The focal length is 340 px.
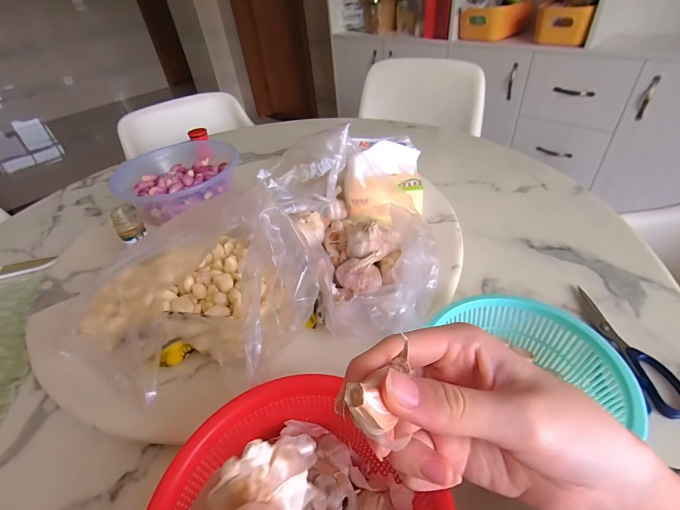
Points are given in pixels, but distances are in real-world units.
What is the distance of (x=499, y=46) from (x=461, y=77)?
49.9 centimetres

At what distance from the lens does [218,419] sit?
1.014 feet

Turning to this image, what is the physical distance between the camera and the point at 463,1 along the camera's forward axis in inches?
56.10

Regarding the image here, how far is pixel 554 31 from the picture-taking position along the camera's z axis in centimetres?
126.9

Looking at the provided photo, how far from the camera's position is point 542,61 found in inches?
51.26

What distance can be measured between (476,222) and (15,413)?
717 millimetres

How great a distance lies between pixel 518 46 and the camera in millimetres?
1344

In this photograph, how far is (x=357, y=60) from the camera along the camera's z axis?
1912mm

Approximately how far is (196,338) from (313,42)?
2730 mm

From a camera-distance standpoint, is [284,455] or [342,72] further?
[342,72]

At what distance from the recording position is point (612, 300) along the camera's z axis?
0.469 metres

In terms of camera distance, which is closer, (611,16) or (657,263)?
(657,263)

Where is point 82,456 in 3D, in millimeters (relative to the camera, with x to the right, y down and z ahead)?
(-272, 213, 362)

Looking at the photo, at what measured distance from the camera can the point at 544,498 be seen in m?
0.145

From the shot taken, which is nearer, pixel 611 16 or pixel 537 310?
pixel 537 310

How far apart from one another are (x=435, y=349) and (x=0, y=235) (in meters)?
0.969

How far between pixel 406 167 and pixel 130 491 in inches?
21.58

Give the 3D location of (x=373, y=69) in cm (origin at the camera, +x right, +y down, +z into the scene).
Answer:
(12.3, -67.8, 125.1)

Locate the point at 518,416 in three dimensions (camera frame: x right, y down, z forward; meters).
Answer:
(0.063, 0.057, 0.121)

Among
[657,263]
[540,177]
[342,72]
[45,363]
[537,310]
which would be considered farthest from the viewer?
[342,72]

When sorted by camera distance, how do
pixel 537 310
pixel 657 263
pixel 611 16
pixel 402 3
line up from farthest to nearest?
1. pixel 402 3
2. pixel 611 16
3. pixel 657 263
4. pixel 537 310

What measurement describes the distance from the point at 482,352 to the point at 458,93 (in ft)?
3.859

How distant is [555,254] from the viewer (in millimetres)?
558
